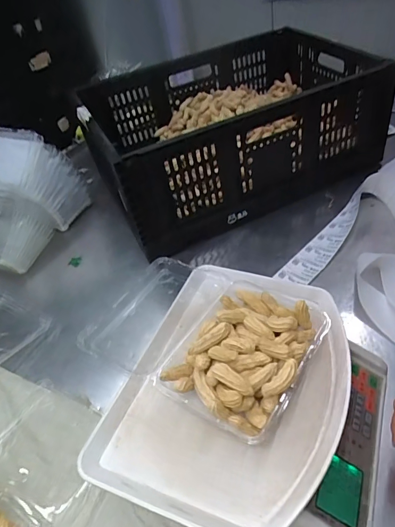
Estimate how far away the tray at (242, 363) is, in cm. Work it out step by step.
Edge pixels: (302, 299), (225, 430)
True span ≈ 16.8 cm
Apparent span = √((302 − 225)² + (430 − 299)²) = 152 px
Focal length ≈ 380 px
Depth = focal length × true span ÷ apparent span = 380 × 16.8 ÷ 152 = 42.0 cm
